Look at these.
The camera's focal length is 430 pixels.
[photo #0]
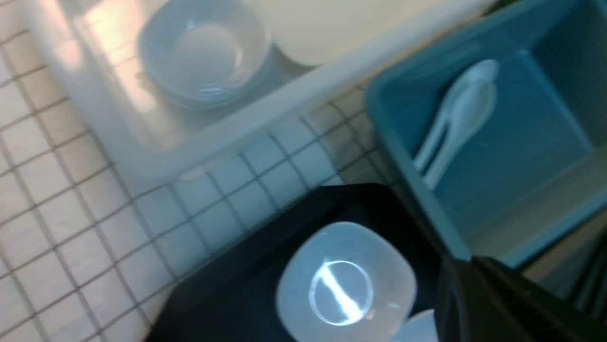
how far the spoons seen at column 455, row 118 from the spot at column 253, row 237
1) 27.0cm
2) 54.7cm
1
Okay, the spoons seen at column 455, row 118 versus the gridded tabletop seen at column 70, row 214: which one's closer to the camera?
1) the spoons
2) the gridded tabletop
2
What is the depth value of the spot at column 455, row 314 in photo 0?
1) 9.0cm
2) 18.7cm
1
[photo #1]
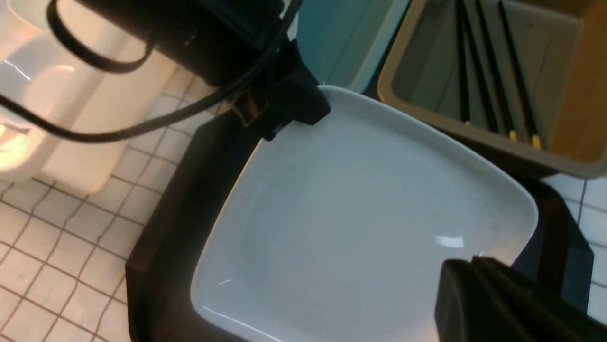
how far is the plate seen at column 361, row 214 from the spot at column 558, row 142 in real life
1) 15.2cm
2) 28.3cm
2
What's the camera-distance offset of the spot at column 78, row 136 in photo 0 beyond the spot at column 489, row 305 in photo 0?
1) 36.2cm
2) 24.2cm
1
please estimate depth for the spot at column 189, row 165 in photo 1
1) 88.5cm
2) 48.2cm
2
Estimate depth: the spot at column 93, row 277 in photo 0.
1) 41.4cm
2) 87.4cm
1
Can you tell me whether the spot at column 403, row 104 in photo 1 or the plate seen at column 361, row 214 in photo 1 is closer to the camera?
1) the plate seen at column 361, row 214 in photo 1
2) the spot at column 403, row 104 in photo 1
1
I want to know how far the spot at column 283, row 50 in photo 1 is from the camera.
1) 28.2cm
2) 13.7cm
1
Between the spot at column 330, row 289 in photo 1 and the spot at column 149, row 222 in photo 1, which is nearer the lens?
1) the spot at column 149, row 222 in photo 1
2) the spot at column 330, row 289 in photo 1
2
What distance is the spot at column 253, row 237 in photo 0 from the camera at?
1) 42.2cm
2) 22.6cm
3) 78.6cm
1
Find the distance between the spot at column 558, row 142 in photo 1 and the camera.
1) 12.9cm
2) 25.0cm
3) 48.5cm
3
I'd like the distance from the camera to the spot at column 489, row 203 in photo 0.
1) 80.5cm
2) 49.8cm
2
